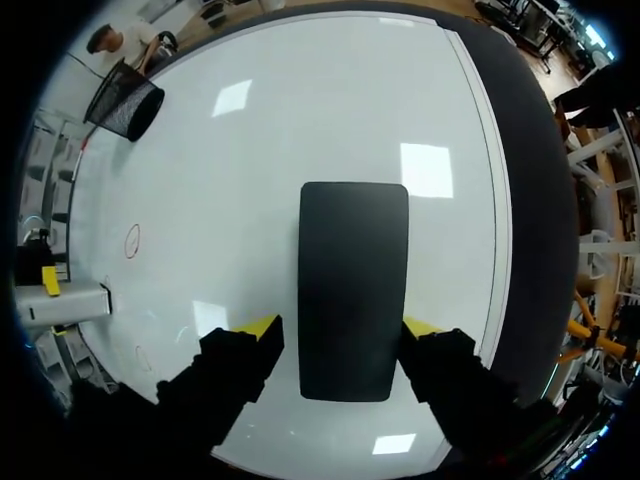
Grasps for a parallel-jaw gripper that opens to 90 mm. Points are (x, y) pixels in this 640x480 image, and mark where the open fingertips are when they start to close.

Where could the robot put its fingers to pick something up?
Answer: [[292, 289], [414, 292]]

